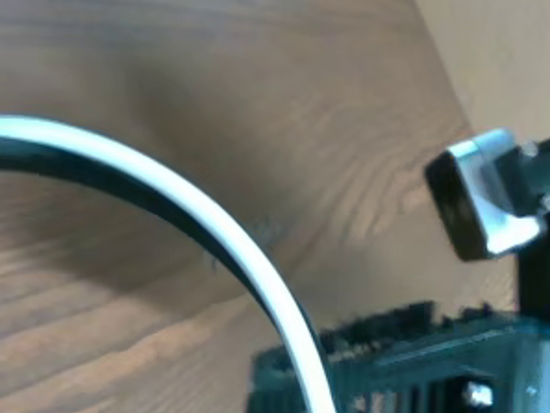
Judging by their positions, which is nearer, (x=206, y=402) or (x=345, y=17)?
(x=206, y=402)

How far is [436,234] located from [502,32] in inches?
11.98

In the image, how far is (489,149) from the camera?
7.28 inches

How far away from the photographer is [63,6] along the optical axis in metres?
0.379

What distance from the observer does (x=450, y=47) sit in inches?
31.40

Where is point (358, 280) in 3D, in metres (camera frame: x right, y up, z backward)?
(0.070, -0.062, -0.498)

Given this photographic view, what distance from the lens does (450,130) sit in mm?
752

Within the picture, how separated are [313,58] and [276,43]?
0.050 metres

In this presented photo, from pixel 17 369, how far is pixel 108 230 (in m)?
0.090

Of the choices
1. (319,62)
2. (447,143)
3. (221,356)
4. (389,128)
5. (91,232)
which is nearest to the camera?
(91,232)

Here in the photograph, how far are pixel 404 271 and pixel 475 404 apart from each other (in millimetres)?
414

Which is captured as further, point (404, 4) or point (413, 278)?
point (404, 4)

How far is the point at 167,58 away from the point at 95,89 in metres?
0.071

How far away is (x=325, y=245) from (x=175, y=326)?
6.60 inches

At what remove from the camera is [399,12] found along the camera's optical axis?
2.487 feet

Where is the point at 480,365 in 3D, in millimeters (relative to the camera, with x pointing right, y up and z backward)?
(53, -41, -148)

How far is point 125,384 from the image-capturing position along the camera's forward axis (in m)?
0.316

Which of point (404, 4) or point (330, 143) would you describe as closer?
point (330, 143)

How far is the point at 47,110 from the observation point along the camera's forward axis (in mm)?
344

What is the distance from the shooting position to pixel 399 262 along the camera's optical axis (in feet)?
1.819

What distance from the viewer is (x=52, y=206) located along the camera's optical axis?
32.5cm

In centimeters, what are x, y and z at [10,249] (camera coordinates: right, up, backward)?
(-12.6, -2.1, -30.1)

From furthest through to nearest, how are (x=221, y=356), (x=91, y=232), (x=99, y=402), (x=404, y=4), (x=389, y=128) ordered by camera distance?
(x=404, y=4), (x=389, y=128), (x=221, y=356), (x=91, y=232), (x=99, y=402)
